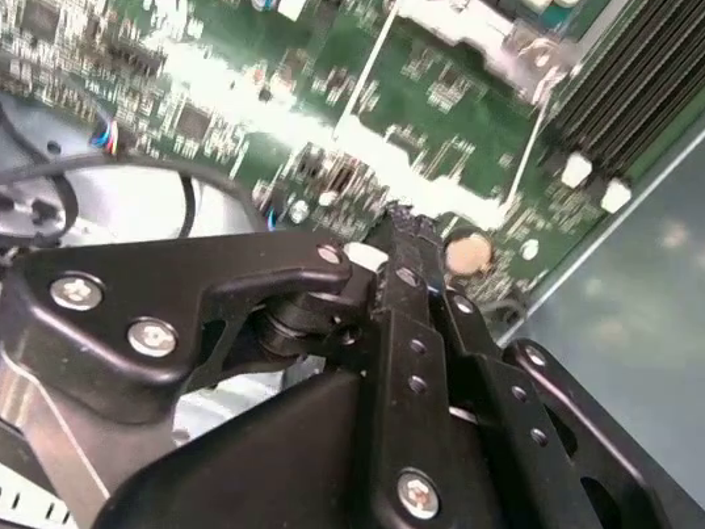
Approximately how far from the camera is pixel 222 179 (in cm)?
20.1

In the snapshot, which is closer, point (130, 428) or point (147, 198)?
point (130, 428)

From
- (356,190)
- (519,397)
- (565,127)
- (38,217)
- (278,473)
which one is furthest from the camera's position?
(38,217)

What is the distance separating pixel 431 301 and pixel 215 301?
0.203ft

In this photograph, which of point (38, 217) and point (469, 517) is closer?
point (469, 517)

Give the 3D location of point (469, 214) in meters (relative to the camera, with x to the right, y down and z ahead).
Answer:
(0.049, -0.021, 0.217)

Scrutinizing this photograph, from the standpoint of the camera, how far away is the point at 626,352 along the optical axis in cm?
17.9

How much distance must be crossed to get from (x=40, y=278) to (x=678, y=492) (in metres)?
0.110

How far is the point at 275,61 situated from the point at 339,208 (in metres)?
0.062

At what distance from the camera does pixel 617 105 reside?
18.8 cm

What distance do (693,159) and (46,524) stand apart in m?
0.286

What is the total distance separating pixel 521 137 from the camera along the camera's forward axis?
199 mm

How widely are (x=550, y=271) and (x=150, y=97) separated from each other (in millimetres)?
180

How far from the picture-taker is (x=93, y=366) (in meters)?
0.064

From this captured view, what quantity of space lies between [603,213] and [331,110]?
0.395 feet

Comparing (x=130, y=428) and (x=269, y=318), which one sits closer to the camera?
(x=130, y=428)

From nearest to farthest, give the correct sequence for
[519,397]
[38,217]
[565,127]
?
[519,397] < [565,127] < [38,217]

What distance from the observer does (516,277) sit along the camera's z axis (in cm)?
23.4

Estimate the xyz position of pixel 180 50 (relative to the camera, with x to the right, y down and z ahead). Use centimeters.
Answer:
(-6.1, -7.5, 18.6)

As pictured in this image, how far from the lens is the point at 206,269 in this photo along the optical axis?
89 mm

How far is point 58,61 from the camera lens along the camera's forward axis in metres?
0.189

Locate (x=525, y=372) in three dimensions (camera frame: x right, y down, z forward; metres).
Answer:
(0.038, 0.024, 0.112)

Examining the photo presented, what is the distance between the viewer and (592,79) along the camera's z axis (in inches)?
7.29
